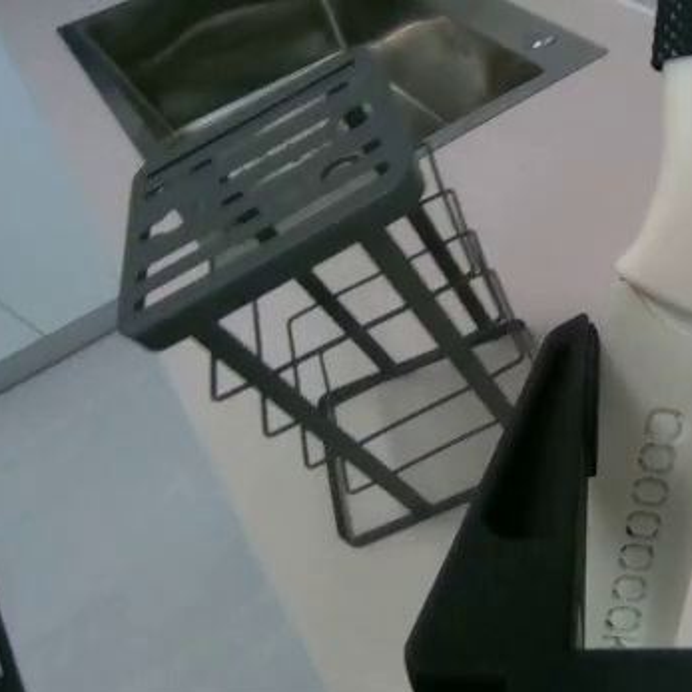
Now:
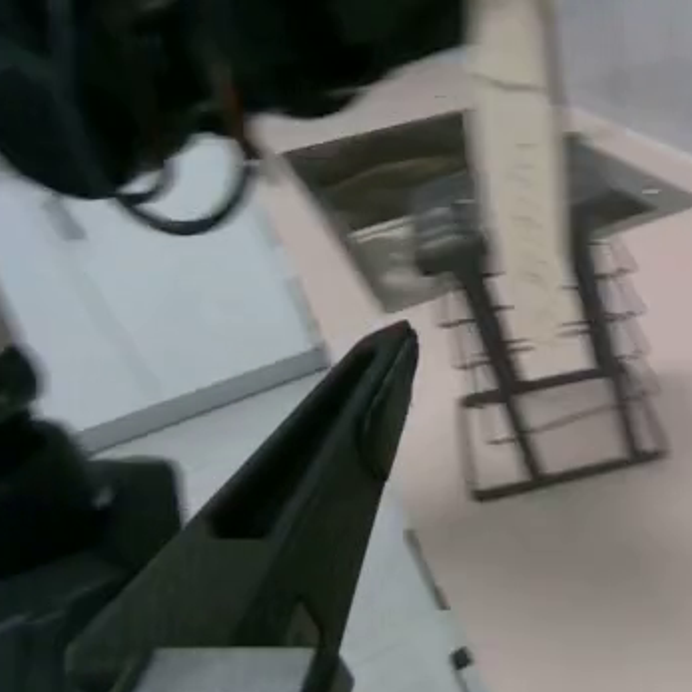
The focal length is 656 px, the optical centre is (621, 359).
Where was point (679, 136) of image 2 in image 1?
out of view
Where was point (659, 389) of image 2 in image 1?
hidden
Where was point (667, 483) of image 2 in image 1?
hidden
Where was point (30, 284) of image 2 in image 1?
out of view
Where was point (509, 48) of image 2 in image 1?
out of view
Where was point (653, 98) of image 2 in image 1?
out of view
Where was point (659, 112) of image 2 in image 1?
out of view
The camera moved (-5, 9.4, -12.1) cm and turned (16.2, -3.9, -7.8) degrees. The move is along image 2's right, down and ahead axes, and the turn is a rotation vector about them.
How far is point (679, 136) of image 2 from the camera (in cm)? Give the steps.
Match in image 1: out of view, so can't triangulate
Estimated depth ≈ 97.5 cm
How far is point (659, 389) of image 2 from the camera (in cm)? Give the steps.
Match in image 1: hidden, so can't triangulate
Estimated depth ≈ 48.9 cm
